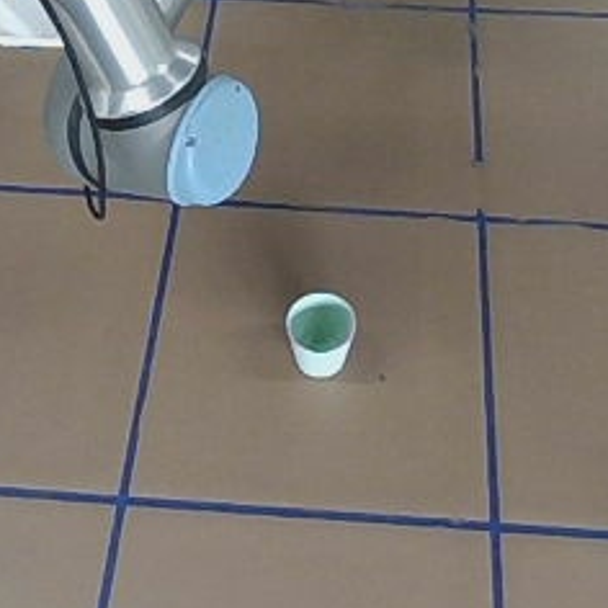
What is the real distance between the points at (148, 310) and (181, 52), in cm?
43.0
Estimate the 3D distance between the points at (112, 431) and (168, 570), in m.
0.170
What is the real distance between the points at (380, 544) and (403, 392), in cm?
17.7
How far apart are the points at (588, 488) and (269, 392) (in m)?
0.366
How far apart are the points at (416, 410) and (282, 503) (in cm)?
18.5
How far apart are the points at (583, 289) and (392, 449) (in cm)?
32.3
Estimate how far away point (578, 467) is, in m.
1.044
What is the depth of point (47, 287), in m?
1.174
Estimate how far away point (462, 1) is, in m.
1.469
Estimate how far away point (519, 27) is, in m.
1.444
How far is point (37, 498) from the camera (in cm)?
102.4
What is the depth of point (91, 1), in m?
0.760
